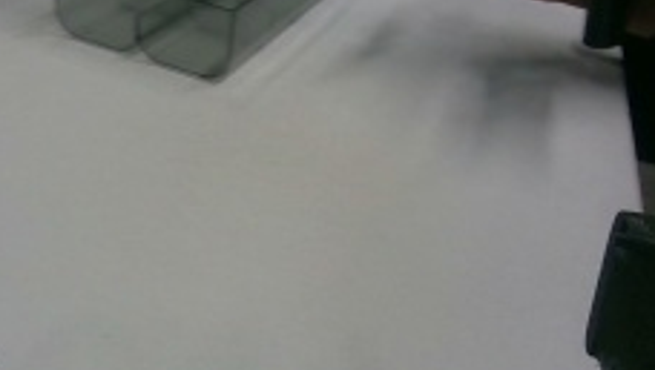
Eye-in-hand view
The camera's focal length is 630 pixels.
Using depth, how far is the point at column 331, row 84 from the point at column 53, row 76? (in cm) 16.3 centimetres
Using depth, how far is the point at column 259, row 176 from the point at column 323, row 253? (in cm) 5.7 centimetres
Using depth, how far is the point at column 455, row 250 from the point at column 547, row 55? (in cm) 25.2 centimetres
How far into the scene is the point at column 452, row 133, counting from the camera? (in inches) 14.2 inches
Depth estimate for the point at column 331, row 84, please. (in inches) 15.1 inches
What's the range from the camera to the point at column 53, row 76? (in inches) 13.2 inches
